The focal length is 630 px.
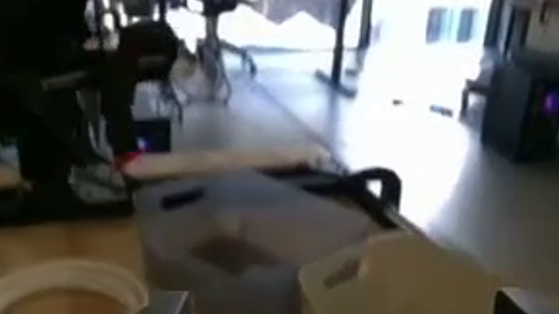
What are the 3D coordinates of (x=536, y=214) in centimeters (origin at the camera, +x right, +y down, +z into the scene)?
(119.9, 26.9, 286.6)

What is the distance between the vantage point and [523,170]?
11.176 ft

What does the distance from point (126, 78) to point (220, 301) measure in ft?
0.644

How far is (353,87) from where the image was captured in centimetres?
467.8

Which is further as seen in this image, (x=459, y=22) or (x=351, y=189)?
(x=459, y=22)

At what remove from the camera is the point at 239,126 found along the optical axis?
378.7 centimetres

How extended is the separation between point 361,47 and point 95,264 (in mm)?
4492

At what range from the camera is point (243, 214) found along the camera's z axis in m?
0.631

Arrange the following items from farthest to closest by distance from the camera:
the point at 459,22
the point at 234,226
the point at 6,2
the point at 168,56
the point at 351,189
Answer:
1. the point at 459,22
2. the point at 351,189
3. the point at 234,226
4. the point at 168,56
5. the point at 6,2

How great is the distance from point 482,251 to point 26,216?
2158 mm

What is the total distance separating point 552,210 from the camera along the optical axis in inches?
115.00

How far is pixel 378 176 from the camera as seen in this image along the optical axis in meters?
0.807

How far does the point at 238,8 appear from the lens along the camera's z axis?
15.475 feet

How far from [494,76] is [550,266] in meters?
1.512

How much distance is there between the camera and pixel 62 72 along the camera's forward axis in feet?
1.559

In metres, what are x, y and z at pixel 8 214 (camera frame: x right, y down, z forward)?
(-0.292, 0.063, 0.681)

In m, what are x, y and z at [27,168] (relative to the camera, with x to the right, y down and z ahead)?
(-0.271, 0.014, 0.686)

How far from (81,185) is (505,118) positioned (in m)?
3.164

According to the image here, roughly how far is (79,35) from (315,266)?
24.3cm

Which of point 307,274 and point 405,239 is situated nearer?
point 307,274

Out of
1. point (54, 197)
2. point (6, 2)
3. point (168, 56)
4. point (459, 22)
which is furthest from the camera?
point (459, 22)

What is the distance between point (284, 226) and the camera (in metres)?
0.588

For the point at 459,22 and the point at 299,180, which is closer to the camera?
the point at 299,180
